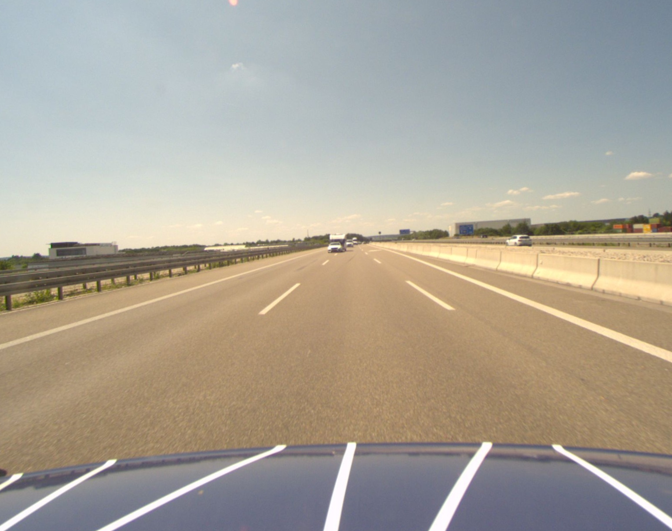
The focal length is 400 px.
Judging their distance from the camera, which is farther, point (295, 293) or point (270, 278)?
point (270, 278)

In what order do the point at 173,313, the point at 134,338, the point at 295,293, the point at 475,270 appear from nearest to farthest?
the point at 134,338 → the point at 173,313 → the point at 295,293 → the point at 475,270

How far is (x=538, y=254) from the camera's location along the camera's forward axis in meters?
15.3

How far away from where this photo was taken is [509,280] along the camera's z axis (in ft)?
46.3

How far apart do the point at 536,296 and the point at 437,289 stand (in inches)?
116

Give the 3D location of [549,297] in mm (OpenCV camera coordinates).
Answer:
(5600, 815, 10259)

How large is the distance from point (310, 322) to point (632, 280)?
7.38m

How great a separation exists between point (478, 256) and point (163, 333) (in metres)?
16.5

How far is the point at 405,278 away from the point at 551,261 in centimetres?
554

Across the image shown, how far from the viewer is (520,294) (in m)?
11.0

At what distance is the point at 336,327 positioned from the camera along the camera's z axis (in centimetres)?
771

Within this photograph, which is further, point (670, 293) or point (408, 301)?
point (408, 301)

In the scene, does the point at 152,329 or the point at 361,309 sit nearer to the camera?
the point at 152,329

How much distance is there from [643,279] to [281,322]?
7.96m

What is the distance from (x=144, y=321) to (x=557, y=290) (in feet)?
36.2

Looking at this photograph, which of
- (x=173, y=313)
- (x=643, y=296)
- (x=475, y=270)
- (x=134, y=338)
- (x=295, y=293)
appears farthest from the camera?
(x=475, y=270)

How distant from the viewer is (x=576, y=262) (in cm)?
1124

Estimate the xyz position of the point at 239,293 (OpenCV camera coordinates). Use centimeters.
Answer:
(-314, 92, 1354)

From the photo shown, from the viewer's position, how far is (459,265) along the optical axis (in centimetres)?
2213

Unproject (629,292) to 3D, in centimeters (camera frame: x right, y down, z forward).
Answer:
(678, 61, 895)

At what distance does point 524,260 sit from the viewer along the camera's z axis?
1469cm

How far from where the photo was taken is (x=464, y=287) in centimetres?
1290

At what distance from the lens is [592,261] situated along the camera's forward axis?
37.8 ft
